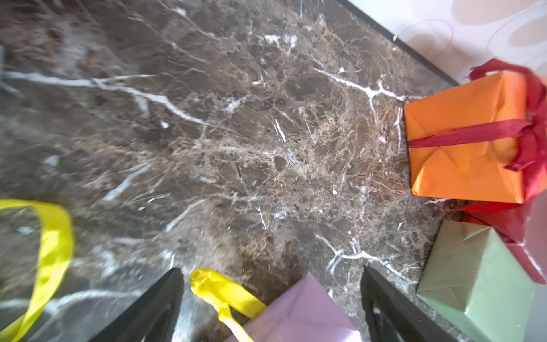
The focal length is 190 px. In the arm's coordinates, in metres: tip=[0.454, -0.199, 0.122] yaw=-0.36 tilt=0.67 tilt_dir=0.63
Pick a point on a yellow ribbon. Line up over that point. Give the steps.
Yellow ribbon: pixel (228, 289)
Where the gripper would land: (227, 231)
Offset right in the picture ≈ -0.001 m
Offset up in the picture ≈ -0.048 m
Picture right, in the arm's axes = (cos(yaw), sin(yaw)) = (cos(-0.36), sin(-0.36)) = (0.936, -0.352)
Picture up, in the arm's axes = (-sin(yaw), cos(yaw)) = (0.352, 0.936)
Move = offset right × picture right + offset up × picture up = -0.001 × (0.936, -0.352) + (-0.048) × (0.352, 0.936) = (-0.018, -0.045) m
New position = tip + move = (0.454, -0.199) + (-0.018, -0.045) = (0.436, -0.244) m
Length of the move = √((-0.018)² + (-0.045)²) = 0.048 m
Lined up already (within 0.02 m)? 0.048 ≥ 0.02, so no
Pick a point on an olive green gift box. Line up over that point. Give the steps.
Olive green gift box: pixel (475, 285)
Where the gripper would land: (227, 231)
Offset right in the picture ≈ 0.324 m
Offset up in the picture ≈ -0.083 m
Picture right, in the arm's axes = (cos(yaw), sin(yaw)) = (cos(-0.36), sin(-0.36)) = (0.936, -0.352)
Picture up, in the arm's axes = (-sin(yaw), cos(yaw)) = (0.352, 0.936)
Move = offset right × picture right + offset up × picture up = 0.324 × (0.936, -0.352) + (-0.083) × (0.352, 0.936) = (0.274, -0.192) m
New position = tip + move = (0.454, -0.199) + (0.274, -0.192) = (0.728, -0.391) m
Length of the move = √(0.274² + (-0.192)²) = 0.335 m
Lined up already (within 0.02 m)? 0.335 ≥ 0.02, so no
